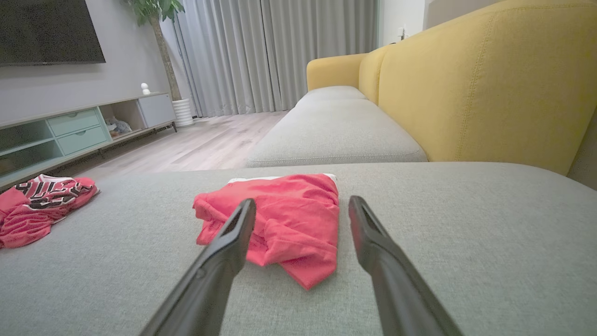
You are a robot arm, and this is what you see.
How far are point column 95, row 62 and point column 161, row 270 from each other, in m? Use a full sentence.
Measured in 3D, the distance from point column 95, row 62 to point column 161, row 270 is 3.015 meters.
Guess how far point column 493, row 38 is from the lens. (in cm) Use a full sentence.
From the lens, point column 493, row 38 is about 45.9 centimeters away.
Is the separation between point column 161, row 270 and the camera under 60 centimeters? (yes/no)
Yes
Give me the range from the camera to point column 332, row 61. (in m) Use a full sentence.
The camera sees point column 332, row 61 at a depth of 2.629 meters.
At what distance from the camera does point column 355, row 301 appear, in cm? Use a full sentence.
Measured from the camera, point column 355, row 301 is 20.3 centimeters away.
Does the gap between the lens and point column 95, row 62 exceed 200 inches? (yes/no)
No
